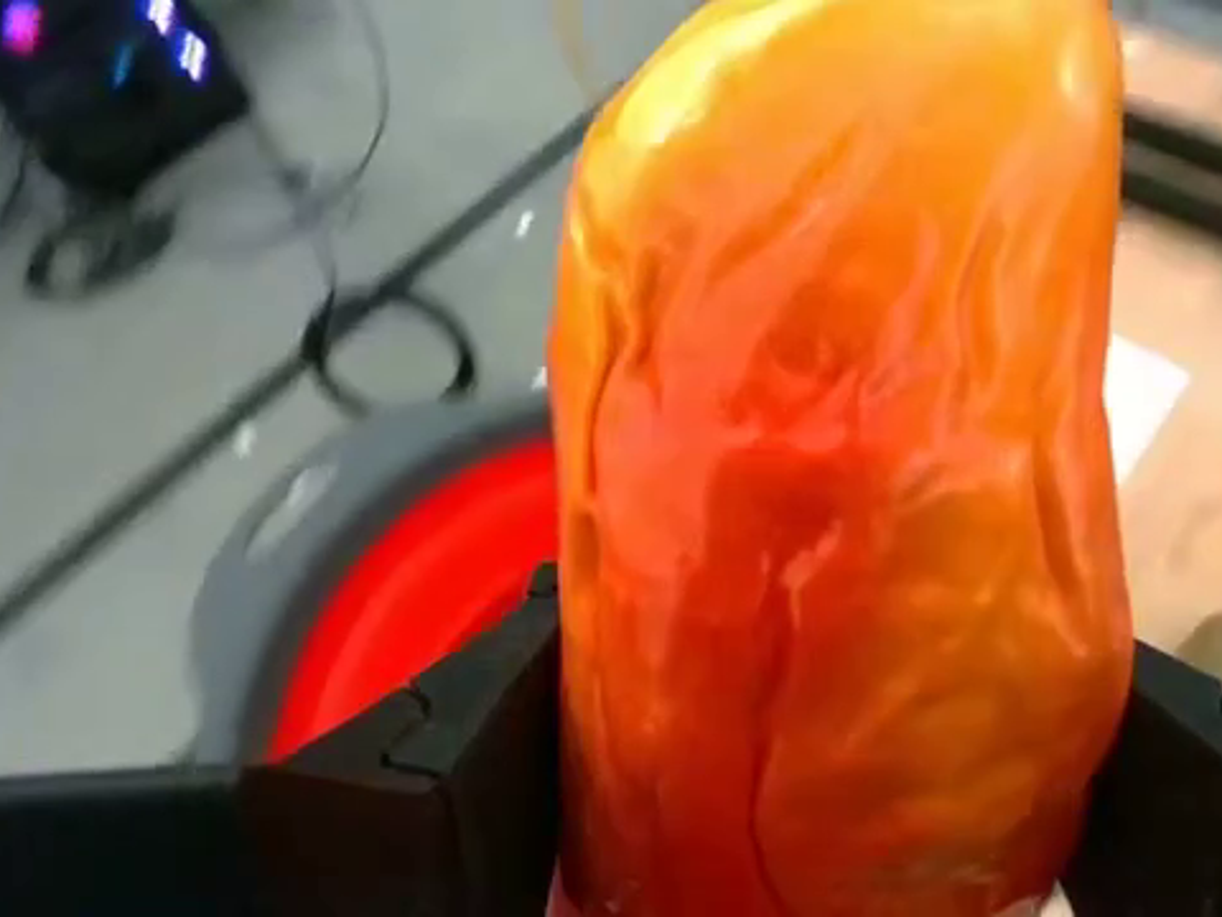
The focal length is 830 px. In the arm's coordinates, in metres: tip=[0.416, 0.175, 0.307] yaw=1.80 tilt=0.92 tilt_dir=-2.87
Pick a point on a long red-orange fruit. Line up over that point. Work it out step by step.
Long red-orange fruit: at (846, 459)
Spot straight below the gripper: (788, 610)
Offset right in the picture ~ 0.003 m
Offset up in the picture ~ -0.008 m, ignoring height (the point only appears above the landing spot because of the viewpoint)
Picture right, in the arm's axes = (cos(yaw), sin(yaw)) = (cos(1.80), sin(1.80)) = (-0.227, 0.974)
Picture up, in the arm's axes = (-sin(yaw), cos(yaw)) = (-0.974, -0.227)
Move = offset right * picture right + offset up * picture up = 0.003 * (-0.227, 0.974) + (-0.008) * (-0.974, -0.227) = (0.007, 0.005) m
Target = tip + move = (0.416, 0.175) + (0.007, 0.005) = (0.423, 0.180) m
Distance to move = sqrt(0.007**2 + 0.005**2) = 0.009 m
Lined up before the move (within 0.02 m)? 0.009 < 0.02, so yes
